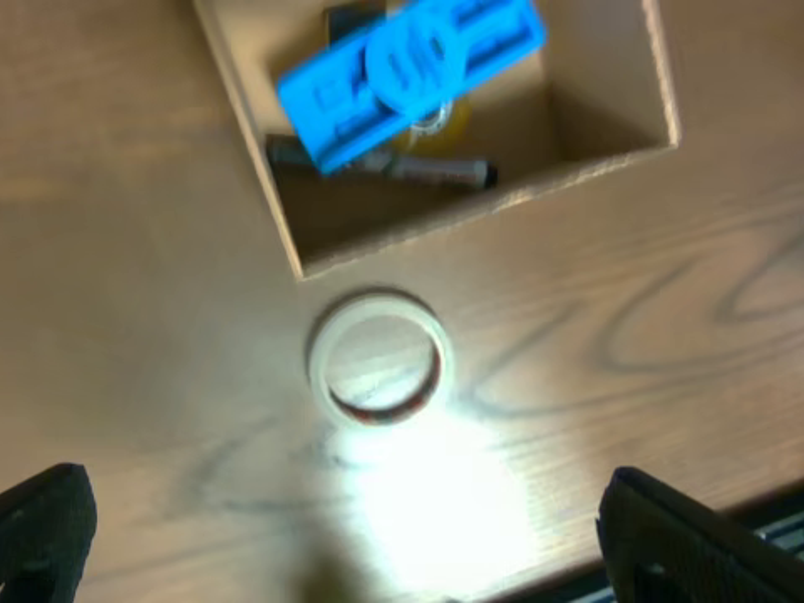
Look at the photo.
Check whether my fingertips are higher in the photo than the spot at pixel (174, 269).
no

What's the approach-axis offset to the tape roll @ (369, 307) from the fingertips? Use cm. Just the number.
23.8

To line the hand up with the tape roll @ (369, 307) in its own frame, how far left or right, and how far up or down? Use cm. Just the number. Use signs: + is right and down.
1.7, 8.2

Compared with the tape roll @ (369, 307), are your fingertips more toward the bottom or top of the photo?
bottom

